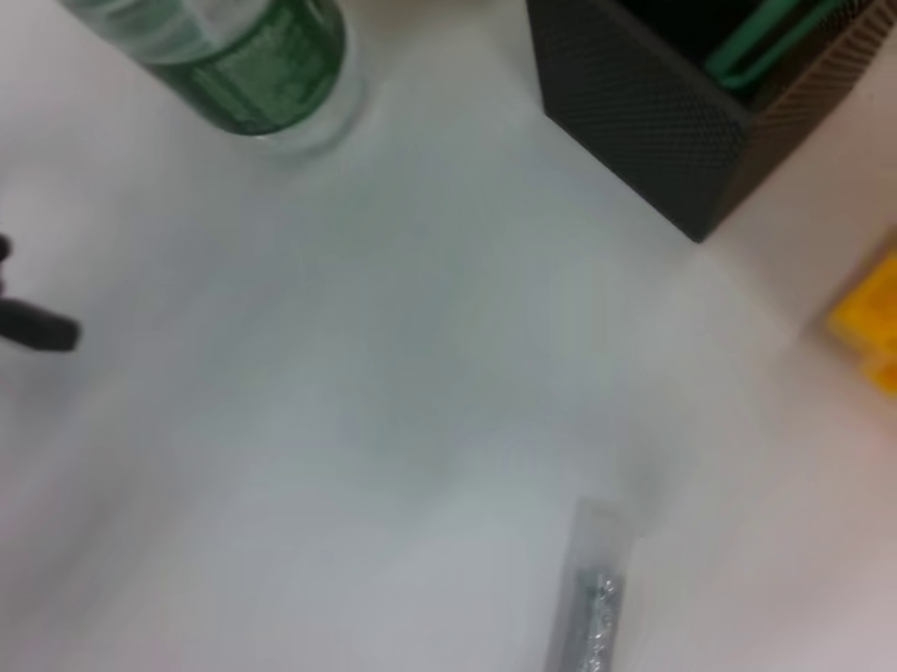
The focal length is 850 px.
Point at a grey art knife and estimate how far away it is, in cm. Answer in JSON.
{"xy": [597, 602], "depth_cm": 25.7}
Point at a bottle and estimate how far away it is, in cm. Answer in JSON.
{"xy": [251, 58], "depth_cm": 23.6}
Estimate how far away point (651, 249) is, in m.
0.28
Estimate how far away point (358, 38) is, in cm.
30.9
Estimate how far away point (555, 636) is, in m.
0.27
